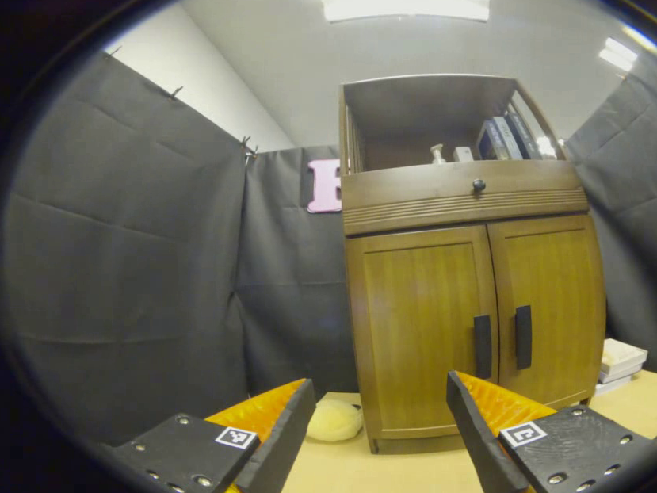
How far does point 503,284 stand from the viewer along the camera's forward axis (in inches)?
16.06

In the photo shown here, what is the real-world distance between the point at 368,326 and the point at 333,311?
705mm

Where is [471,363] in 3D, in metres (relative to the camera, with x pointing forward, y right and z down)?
(0.395, 0.272, 0.267)

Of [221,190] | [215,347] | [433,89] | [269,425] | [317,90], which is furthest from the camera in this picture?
[317,90]

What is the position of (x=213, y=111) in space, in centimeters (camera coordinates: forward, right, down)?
(177.8, -107.7, -132.0)

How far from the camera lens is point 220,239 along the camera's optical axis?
127.3cm

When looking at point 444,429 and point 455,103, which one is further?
point 455,103

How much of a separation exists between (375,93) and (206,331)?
1.313m

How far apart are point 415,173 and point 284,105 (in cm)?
290.4

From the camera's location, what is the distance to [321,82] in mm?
2279

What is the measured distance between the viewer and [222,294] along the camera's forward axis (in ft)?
3.845

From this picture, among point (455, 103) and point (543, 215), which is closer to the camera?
point (543, 215)

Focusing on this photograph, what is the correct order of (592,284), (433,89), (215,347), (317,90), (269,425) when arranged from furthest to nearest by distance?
1. (317,90)
2. (215,347)
3. (433,89)
4. (592,284)
5. (269,425)

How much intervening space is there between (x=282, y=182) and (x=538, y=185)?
1274mm

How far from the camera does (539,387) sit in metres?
0.338

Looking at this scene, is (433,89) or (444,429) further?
(433,89)

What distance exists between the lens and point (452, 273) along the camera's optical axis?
1.445 feet

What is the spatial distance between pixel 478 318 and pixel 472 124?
905 millimetres

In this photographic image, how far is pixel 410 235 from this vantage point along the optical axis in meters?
0.477

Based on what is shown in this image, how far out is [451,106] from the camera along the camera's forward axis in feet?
2.505

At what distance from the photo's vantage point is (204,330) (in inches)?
39.54

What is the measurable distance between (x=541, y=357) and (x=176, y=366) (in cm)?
121.6

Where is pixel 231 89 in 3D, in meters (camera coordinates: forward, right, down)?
(2.034, -1.119, -1.829)
